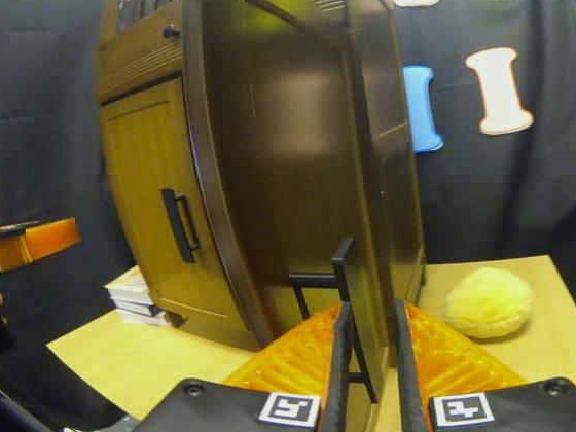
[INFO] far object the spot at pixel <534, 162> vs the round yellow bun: The spot at pixel <534, 162>
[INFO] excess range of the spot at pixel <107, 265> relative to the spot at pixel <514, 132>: 0.53m
